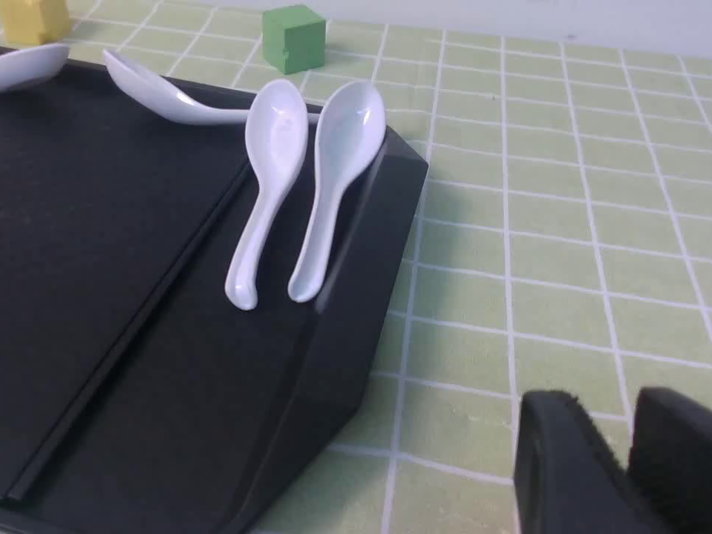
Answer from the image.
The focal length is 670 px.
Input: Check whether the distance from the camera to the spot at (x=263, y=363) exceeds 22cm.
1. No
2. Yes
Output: 2
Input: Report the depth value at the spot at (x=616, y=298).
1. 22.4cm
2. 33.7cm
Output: 2
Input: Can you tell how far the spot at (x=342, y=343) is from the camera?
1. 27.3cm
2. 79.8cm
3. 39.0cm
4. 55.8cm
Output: 1
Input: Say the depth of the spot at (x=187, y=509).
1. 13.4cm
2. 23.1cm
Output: 2
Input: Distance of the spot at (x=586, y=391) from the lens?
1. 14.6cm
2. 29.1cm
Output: 2
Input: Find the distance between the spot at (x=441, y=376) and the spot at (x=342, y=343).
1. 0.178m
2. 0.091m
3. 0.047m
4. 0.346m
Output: 3
